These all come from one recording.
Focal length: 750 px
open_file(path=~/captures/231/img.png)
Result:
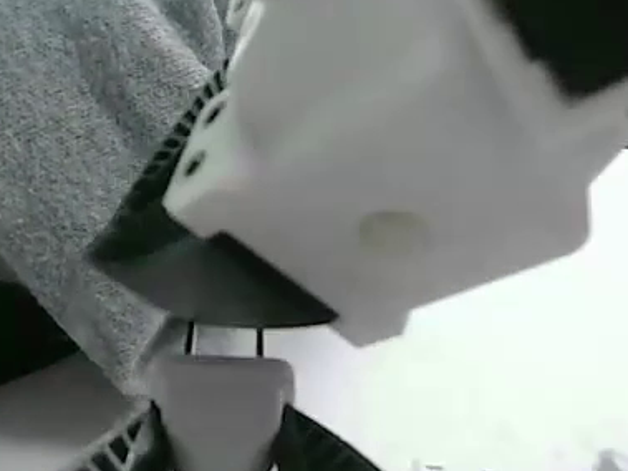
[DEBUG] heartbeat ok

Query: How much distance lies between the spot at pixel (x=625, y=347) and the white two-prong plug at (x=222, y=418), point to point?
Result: 36.5 cm.
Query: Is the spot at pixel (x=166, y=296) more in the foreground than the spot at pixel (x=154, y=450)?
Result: Nope.
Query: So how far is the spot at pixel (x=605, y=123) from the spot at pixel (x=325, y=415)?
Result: 33.3 cm.
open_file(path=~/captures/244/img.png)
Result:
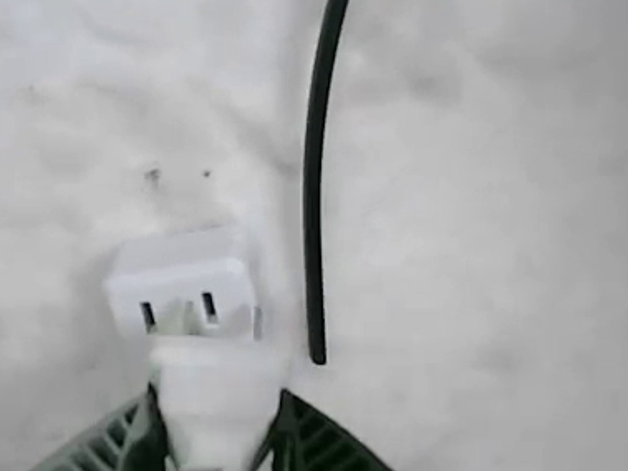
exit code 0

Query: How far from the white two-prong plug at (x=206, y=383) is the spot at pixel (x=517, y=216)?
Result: 8.8 cm.
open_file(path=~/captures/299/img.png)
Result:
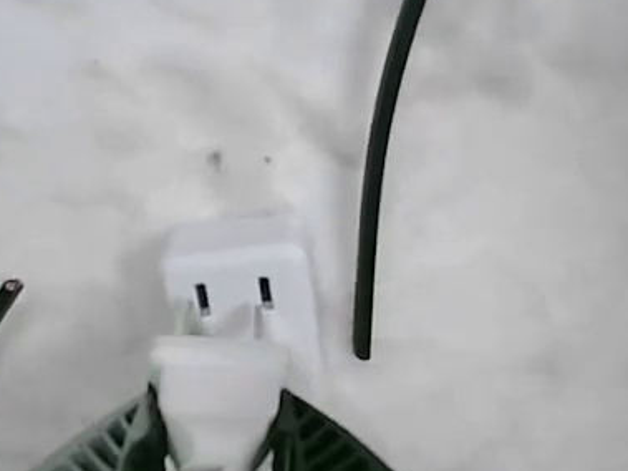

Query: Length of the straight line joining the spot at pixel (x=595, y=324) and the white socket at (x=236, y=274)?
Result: 8.6 cm.
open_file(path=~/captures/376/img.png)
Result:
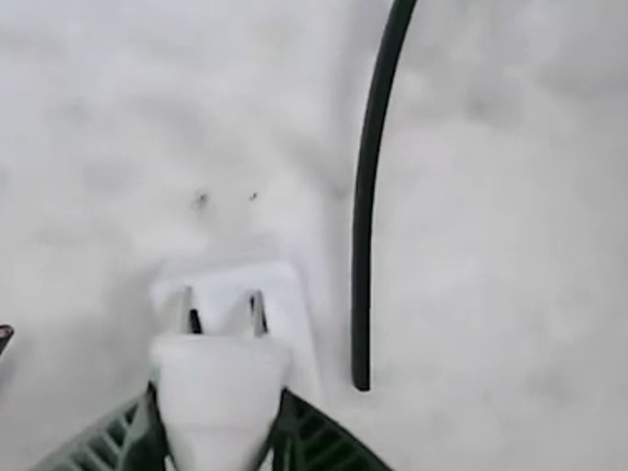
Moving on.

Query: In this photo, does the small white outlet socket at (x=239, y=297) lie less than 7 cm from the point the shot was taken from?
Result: Nope.
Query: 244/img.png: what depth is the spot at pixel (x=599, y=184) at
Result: 17.5 cm.
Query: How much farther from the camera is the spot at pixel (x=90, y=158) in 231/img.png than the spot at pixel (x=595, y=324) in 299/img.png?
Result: 16.9 cm.
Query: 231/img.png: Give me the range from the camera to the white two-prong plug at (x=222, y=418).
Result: 12.2 cm.
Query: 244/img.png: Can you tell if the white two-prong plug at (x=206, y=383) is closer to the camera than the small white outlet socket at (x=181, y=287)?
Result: Yep.
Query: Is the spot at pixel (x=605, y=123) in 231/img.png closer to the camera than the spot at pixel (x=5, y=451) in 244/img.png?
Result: Yep.
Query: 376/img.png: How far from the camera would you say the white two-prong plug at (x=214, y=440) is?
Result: 11.7 cm.
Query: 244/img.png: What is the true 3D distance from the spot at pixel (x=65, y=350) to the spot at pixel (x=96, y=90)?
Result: 6.3 cm.
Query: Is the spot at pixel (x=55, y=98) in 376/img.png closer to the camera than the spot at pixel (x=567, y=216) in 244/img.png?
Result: Yep.
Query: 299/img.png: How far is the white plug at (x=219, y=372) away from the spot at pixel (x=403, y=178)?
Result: 6.8 cm.
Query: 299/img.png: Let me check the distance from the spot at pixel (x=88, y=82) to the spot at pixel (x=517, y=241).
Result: 10.1 cm.
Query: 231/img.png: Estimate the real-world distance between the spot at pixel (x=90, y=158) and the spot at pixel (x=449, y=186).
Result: 28.2 cm.
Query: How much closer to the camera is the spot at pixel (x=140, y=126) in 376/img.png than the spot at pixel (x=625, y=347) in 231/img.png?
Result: 28.4 cm.
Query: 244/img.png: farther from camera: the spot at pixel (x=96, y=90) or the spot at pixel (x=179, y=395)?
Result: The spot at pixel (x=96, y=90).
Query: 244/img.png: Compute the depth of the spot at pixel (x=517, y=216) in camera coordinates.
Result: 17.6 cm.
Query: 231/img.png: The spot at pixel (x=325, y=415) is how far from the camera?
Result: 39.9 cm.
